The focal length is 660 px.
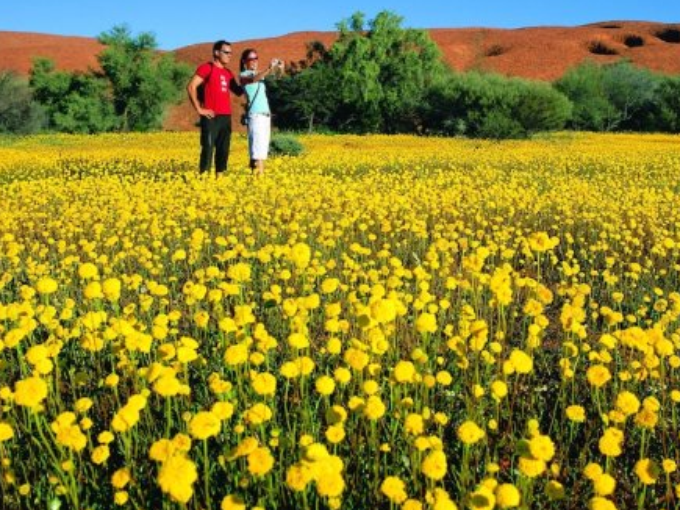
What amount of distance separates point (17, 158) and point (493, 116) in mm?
22295

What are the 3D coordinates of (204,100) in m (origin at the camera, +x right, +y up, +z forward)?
(-2.18, 2.49, 10.77)

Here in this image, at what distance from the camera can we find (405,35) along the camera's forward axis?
4915 centimetres

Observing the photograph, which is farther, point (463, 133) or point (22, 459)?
point (463, 133)

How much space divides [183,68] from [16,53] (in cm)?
3480

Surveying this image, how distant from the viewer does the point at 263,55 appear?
248 ft

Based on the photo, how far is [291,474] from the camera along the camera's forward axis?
6.28 ft

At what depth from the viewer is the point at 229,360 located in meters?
2.69

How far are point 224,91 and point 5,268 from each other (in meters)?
5.19

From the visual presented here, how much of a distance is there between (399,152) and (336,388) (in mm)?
16965

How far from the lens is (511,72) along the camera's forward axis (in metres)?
64.6

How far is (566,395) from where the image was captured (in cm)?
366

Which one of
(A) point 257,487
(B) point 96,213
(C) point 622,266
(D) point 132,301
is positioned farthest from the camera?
(B) point 96,213

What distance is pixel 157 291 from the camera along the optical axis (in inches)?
153

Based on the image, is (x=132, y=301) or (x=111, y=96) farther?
(x=111, y=96)

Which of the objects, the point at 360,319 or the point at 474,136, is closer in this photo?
the point at 360,319

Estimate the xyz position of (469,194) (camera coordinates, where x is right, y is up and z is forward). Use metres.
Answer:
(1.93, 0.89, 9.64)

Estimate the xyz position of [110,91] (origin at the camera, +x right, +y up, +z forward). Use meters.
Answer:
(-16.16, 11.56, 47.65)

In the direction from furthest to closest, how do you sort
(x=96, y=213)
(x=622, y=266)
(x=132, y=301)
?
1. (x=96, y=213)
2. (x=622, y=266)
3. (x=132, y=301)

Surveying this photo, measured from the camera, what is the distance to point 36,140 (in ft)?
97.4

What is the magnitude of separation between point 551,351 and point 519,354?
68.8 inches

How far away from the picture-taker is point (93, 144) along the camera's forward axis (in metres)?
27.0

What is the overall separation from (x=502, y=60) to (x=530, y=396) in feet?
239
